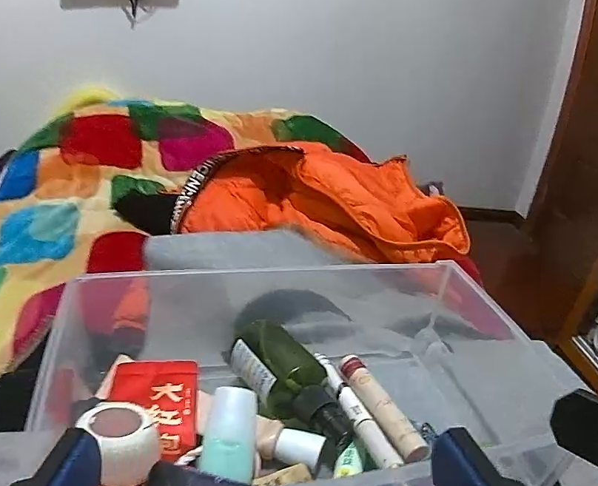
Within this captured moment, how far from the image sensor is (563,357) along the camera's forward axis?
137.0 cm

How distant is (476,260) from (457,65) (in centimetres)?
89.3

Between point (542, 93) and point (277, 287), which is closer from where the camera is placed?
point (277, 287)

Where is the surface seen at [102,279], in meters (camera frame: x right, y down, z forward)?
(-0.114, 0.019, 0.247)

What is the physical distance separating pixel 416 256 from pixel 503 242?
196.3cm

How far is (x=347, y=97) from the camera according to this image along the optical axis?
1814 millimetres

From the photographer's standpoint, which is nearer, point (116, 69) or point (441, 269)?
point (441, 269)

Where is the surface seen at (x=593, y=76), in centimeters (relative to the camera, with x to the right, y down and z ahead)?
(144.5, -87.2, 179.1)

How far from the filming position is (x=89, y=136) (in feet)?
2.396

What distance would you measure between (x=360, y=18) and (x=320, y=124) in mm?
962

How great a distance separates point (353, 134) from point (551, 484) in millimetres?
1818

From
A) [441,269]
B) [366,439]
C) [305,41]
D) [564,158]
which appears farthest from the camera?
[564,158]

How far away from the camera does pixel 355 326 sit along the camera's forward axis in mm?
307

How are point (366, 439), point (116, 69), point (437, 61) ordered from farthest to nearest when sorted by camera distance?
1. point (437, 61)
2. point (116, 69)
3. point (366, 439)

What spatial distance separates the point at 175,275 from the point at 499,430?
21.8 cm

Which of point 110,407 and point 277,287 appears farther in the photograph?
point 277,287

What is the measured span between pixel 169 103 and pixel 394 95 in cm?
123.3

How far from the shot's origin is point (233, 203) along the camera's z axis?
532 mm

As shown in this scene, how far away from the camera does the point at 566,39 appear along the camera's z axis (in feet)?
6.295

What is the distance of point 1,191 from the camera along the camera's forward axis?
622mm

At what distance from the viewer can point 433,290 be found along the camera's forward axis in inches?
12.32

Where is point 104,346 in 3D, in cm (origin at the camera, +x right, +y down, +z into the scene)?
(-12.3, 6.3, 26.4)

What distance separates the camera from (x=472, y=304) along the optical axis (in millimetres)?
281
